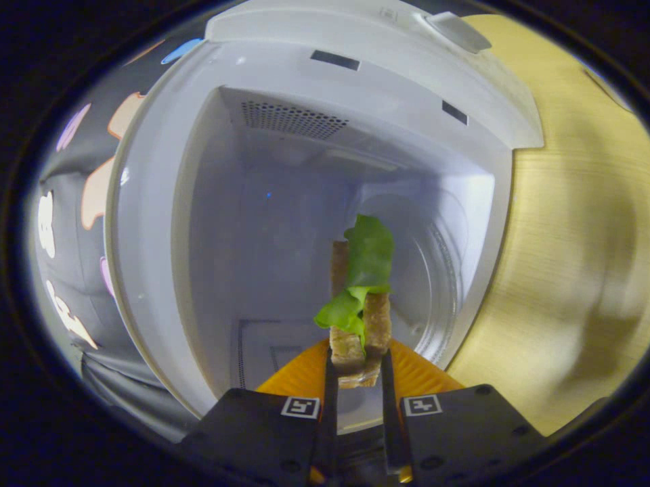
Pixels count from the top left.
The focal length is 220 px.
what is distance between the surface at (437, 164) and the surface at (536, 236)
Roughly is fine. Tell me briefly.
Answer: Roughly 4 inches in a straight line.
what is distance between the surface at (199, 163) and the surface at (303, 214)
Roughly is fine. Tell me briefly.
Answer: Roughly 10 inches in a straight line.
what is distance between the surface at (369, 201) and the surface at (462, 160)
Roughly is fine. Tell me briefly.
Answer: Roughly 7 inches in a straight line.
Is the surface at (462, 160) less than 7 inches out from the lens?
Answer: yes
Answer this for the image: the surface at (369, 201) closer to the camera than the surface at (437, 164)?
Answer: no
How far does the surface at (199, 163) lie from the point of view of this shot? Roughly is fine. Tell me briefly.
Answer: About 3 inches.
camera to the surface at (536, 236) distance pls
Roughly is fine. Tell me briefly.
Answer: 5 inches.
